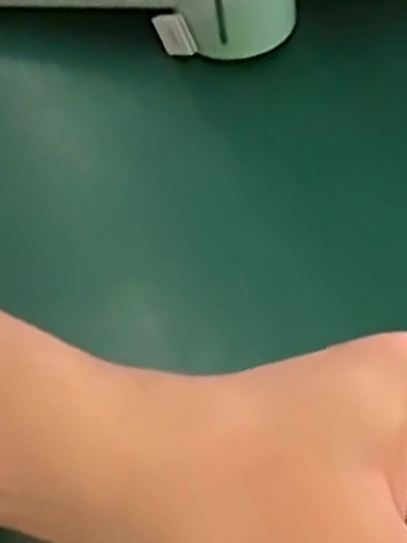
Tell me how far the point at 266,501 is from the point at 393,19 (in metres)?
0.327

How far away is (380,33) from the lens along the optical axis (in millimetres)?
440

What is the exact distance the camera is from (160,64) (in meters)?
0.436

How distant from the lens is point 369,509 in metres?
0.186

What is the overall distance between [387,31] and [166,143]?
13.2 cm

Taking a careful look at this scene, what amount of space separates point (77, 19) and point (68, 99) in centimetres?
4.1

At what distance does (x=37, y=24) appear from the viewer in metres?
0.440

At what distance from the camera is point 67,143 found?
45.2 centimetres

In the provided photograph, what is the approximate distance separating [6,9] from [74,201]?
10.4cm

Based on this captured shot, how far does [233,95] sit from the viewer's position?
43.4 cm

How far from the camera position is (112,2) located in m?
0.426

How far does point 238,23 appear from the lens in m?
0.405

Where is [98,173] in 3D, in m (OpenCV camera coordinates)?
(-0.055, -0.052, 0.451)

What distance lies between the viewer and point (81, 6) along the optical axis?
0.434m

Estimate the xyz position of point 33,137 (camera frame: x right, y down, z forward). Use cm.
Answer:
(-9.0, -7.1, 45.5)

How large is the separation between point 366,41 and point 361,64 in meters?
0.013

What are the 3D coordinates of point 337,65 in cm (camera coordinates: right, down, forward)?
(7.0, -10.7, 43.4)
